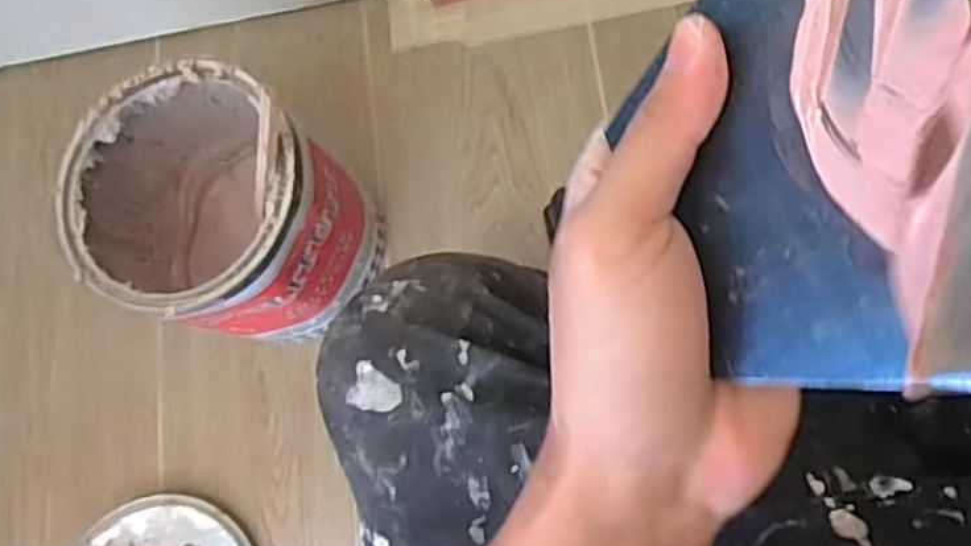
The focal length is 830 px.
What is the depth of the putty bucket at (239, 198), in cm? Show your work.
Endpoints: (54, 206), (378, 208)
Physical size ~ 22.6 cm
Size in the image = sqrt((378 - 54)**2 + (208 - 206)**2) = 324 px
Depth = focal length * physical size / size in the image = 830 * 22.6 / 324 = 57.9 cm
